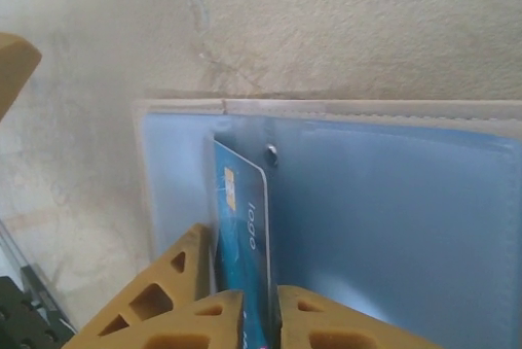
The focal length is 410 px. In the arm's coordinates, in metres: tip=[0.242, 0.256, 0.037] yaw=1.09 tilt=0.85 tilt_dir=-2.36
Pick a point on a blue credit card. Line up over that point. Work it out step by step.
Blue credit card: at (241, 265)
Spot straight below the gripper: (327, 271)
Error right in the picture ≈ -0.022 m
Error up in the picture ≈ -0.003 m
Picture right, in the arm's axes = (cos(yaw), sin(yaw)) = (cos(1.09), sin(1.09)) = (0.462, 0.887)
Picture up, in the arm's axes = (-sin(yaw), cos(yaw)) = (-0.887, 0.462)
Move = error right * picture right + error up * picture up = -0.022 * (0.462, 0.887) + (-0.003) * (-0.887, 0.462) = (-0.008, -0.021) m
New position = tip + move = (0.242, 0.256) + (-0.008, -0.021) = (0.234, 0.235) m
Length of the move = sqrt((-0.008)^2 + (-0.021)^2) = 0.022 m
Lined up before the move (within 0.02 m)? 0.022 >= 0.02, so no
